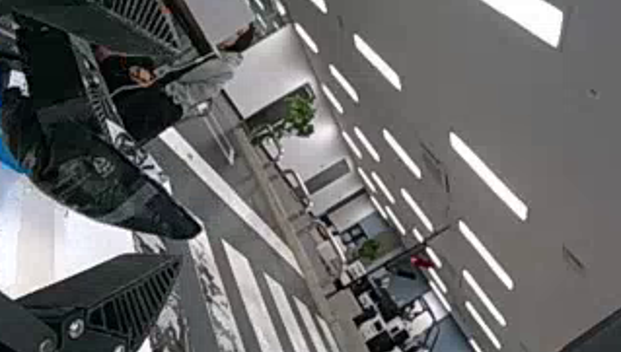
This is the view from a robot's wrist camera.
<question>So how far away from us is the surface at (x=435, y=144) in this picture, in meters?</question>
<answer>5.820</answer>
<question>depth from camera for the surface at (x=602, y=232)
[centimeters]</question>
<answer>329.9</answer>
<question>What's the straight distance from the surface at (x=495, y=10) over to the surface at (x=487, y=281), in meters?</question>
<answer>5.459</answer>
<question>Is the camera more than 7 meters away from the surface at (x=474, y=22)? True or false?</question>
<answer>False</answer>
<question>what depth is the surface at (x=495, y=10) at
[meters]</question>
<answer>2.954</answer>
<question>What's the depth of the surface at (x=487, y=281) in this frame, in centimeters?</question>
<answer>719.1</answer>
